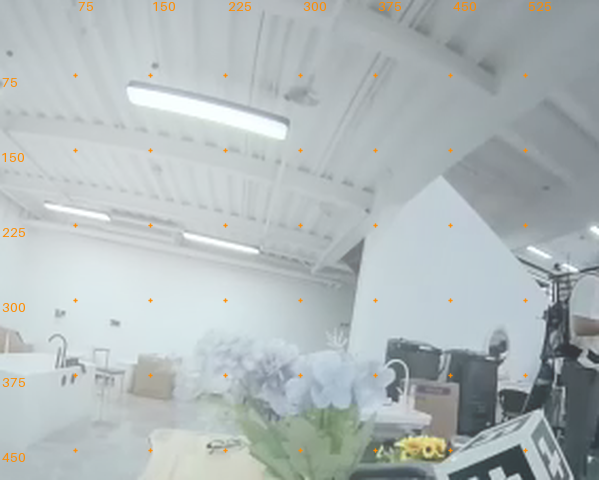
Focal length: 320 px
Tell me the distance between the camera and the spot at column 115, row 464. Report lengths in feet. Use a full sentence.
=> The camera is 7.0 ft from the spot at column 115, row 464.
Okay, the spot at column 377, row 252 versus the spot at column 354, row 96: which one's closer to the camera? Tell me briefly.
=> Looks like the spot at column 354, row 96.
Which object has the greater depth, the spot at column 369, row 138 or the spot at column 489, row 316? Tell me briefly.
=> That would be the spot at column 489, row 316.
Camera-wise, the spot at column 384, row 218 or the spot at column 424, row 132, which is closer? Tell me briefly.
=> Going with the spot at column 424, row 132.
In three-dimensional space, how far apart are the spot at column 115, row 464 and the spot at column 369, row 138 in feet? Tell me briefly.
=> approx 11.2 ft
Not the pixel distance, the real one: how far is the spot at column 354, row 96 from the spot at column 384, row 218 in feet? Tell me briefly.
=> ~4.1 ft
